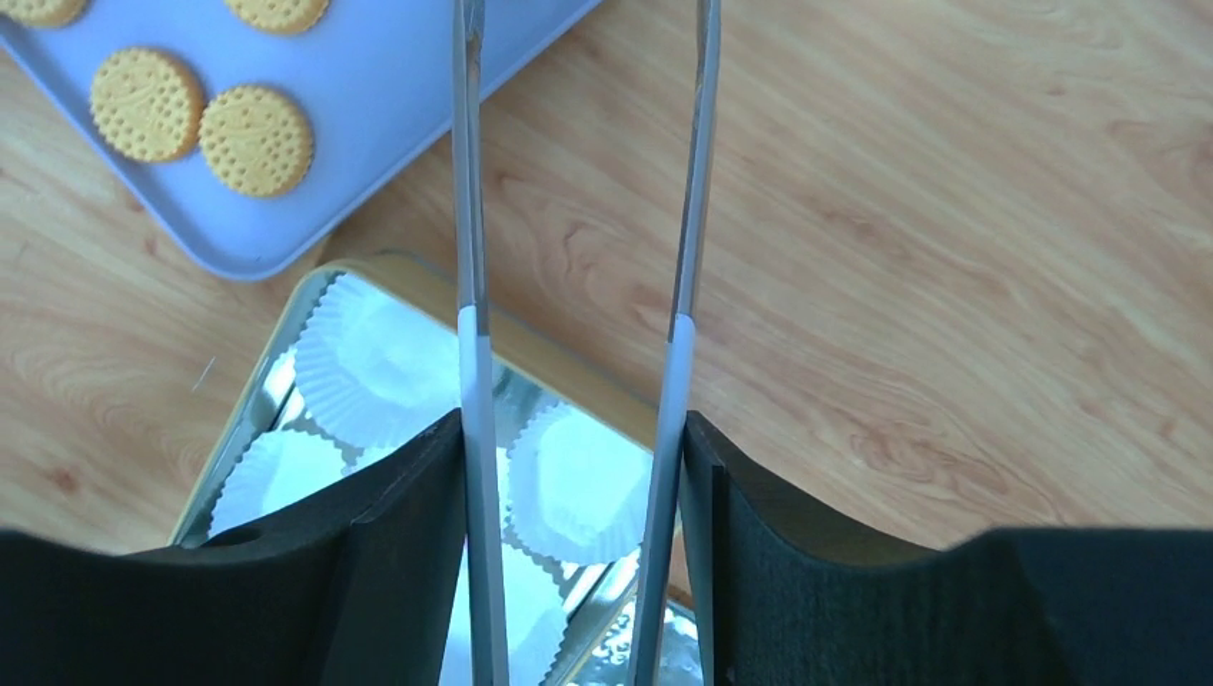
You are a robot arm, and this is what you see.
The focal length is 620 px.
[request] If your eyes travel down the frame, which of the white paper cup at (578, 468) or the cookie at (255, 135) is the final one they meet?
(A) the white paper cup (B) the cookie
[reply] A
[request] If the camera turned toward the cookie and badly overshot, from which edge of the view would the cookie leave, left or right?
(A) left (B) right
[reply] B
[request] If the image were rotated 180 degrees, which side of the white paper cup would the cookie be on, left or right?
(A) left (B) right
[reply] B
